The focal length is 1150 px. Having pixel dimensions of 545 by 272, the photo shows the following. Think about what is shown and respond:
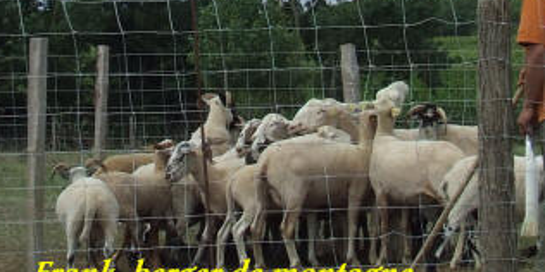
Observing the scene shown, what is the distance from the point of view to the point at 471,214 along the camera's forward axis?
11.1 meters

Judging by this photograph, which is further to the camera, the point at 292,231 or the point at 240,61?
the point at 240,61

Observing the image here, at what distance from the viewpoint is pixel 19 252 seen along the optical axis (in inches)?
438

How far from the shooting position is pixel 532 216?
34.5ft

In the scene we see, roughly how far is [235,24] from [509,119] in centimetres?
1392

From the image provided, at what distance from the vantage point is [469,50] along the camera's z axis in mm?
7763

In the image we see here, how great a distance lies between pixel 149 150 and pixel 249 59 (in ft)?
8.51

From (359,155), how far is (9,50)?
381 inches

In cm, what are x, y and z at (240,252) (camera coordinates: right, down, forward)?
(-32, 115, 1134)

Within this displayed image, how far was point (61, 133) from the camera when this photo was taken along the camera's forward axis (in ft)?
53.3

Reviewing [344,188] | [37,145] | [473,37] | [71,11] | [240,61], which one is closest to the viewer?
[473,37]

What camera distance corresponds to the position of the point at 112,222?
1054 centimetres

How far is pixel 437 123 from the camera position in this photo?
1268cm

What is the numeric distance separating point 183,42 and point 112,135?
10312 millimetres

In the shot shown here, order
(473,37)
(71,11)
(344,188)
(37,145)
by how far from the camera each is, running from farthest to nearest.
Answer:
(71,11), (344,188), (37,145), (473,37)

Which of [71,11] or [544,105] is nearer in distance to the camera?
[544,105]

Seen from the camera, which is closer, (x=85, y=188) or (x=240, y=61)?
(x=85, y=188)

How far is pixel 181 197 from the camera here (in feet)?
39.4

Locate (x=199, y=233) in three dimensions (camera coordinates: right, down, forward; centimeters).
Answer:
(-83, 110, 1293)

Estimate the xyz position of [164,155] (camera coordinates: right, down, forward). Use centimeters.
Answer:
(-109, 20, 1161)

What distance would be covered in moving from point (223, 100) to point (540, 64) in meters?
7.78

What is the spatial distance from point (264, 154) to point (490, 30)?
4.83 meters

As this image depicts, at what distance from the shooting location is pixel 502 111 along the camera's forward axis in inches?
264
